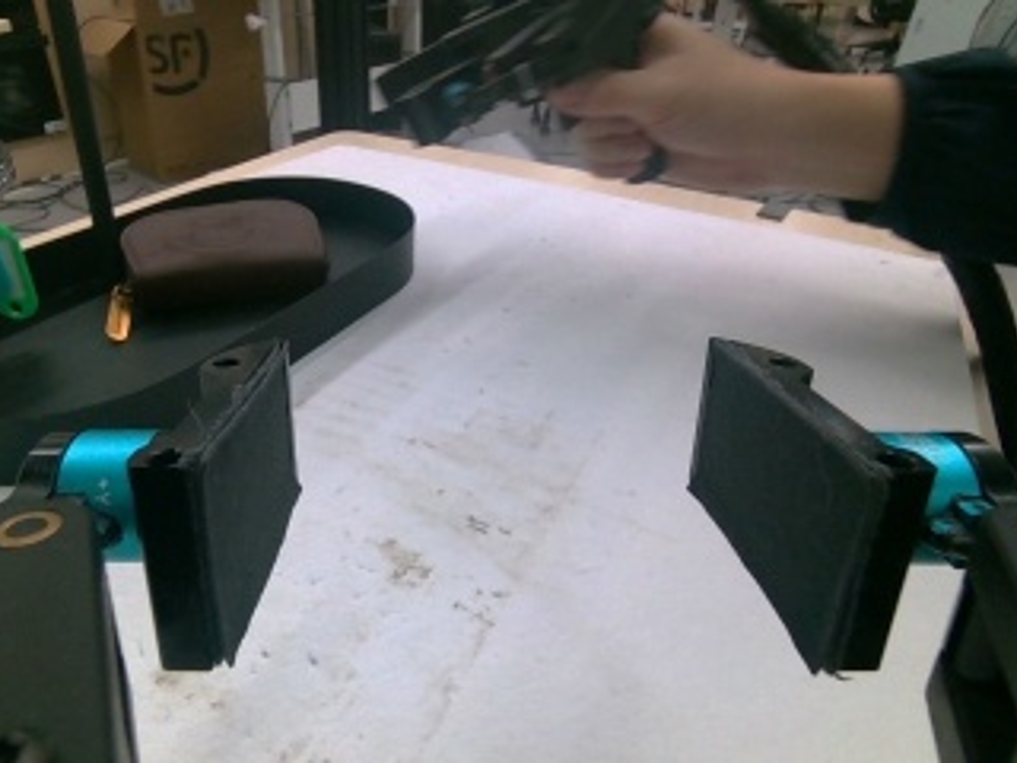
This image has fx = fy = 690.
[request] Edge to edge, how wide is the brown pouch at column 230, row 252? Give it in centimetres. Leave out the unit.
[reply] 10.1
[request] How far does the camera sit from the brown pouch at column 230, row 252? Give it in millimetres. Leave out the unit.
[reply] 360
